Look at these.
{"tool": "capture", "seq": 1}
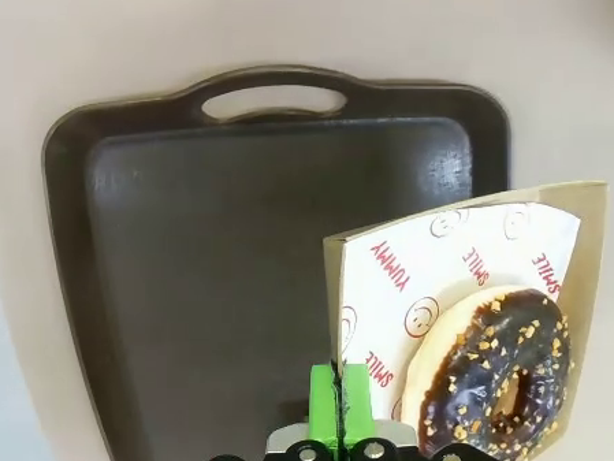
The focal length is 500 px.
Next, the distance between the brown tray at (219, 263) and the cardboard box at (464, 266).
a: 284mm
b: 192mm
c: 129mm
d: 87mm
b
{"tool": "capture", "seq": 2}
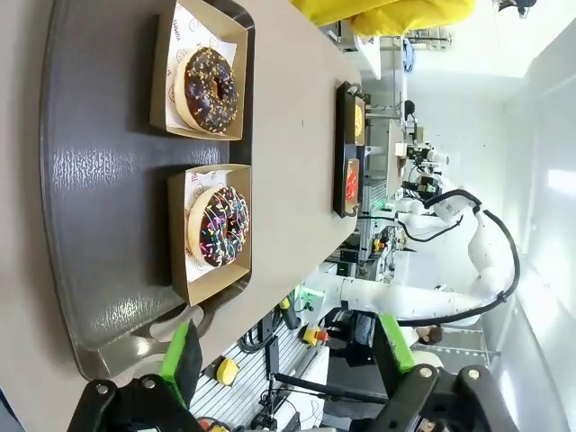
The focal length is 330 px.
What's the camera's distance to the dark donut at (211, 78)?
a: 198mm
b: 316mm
b
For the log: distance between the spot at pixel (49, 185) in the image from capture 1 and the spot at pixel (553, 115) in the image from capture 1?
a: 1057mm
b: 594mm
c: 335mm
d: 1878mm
c
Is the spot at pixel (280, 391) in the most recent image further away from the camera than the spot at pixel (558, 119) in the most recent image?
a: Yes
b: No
b
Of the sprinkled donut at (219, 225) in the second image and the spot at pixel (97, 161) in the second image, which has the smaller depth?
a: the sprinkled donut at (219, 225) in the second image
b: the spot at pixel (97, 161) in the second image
b
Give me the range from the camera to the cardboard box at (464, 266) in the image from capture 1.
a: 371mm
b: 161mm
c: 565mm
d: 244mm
b
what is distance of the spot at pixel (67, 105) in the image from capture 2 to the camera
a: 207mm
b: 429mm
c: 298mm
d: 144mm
a
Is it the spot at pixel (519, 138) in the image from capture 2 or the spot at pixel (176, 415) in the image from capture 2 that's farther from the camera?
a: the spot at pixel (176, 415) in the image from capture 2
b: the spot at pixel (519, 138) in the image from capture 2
b
